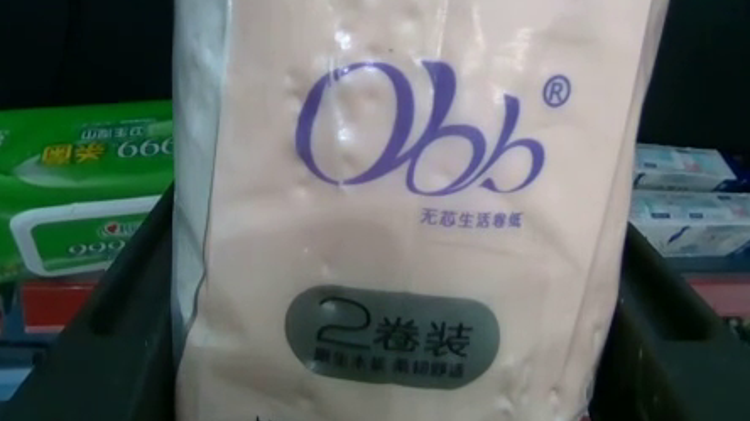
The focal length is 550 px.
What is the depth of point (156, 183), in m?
0.32
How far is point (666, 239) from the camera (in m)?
0.48
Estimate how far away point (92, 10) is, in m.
0.55
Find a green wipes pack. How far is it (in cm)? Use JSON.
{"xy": [43, 180], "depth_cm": 29.3}
